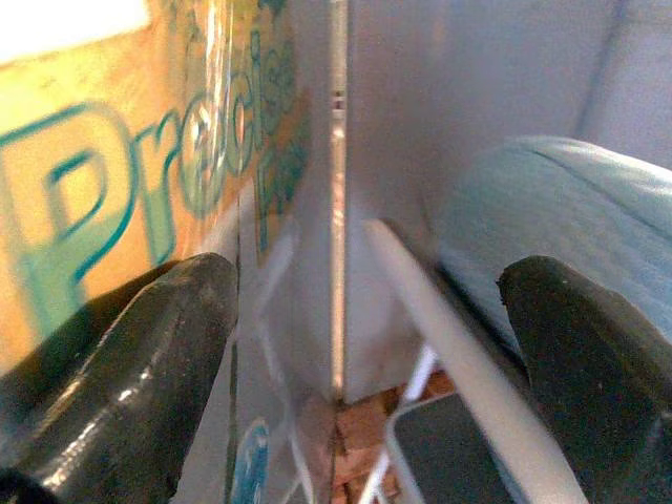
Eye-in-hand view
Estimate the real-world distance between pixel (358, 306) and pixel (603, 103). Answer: 48.7 cm
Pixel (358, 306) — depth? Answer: 68.9 cm
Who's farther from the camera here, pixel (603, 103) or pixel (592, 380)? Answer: pixel (603, 103)
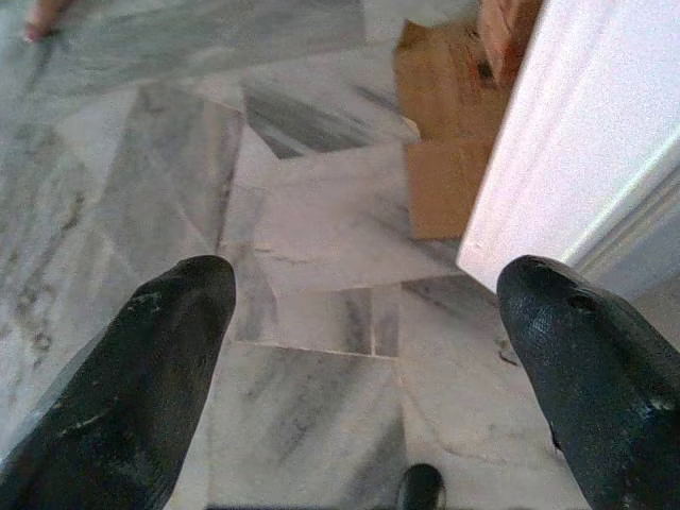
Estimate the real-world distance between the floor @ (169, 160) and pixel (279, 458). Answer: 68.2 cm
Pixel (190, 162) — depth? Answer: 96.4 cm
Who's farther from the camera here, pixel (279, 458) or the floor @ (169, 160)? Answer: the floor @ (169, 160)
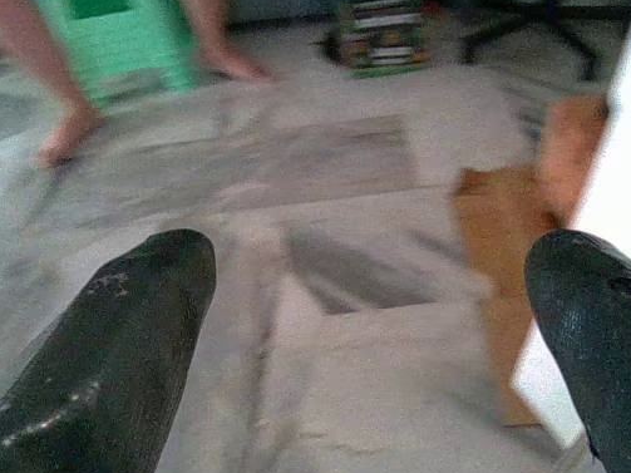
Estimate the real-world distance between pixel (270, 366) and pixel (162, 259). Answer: 82.1 cm
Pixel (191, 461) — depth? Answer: 78.3 cm
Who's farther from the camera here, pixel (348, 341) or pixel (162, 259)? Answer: pixel (348, 341)
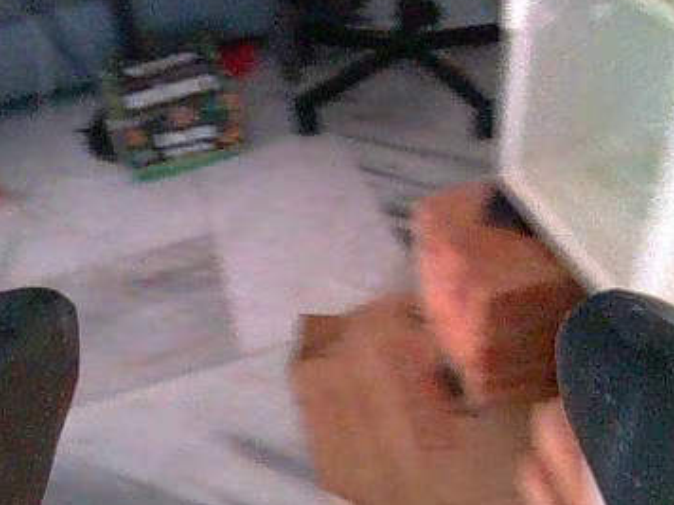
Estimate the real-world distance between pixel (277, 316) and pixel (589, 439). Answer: 101.9 cm
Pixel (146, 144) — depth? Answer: 135.3 cm
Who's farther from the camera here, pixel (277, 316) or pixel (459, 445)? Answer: pixel (277, 316)
